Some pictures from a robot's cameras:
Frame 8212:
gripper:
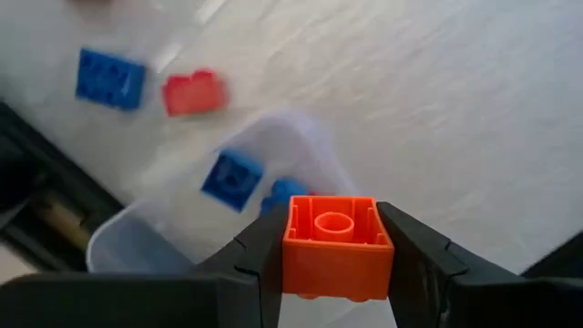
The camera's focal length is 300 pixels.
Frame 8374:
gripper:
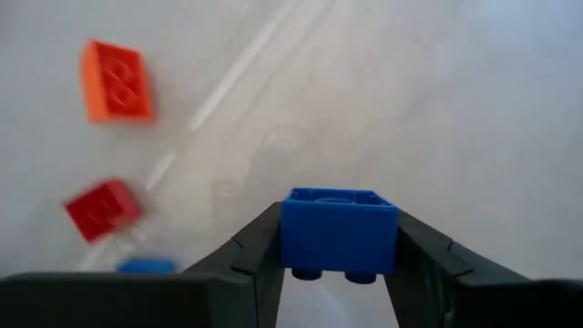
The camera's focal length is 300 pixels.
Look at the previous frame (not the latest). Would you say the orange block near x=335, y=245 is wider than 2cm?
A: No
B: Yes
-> B
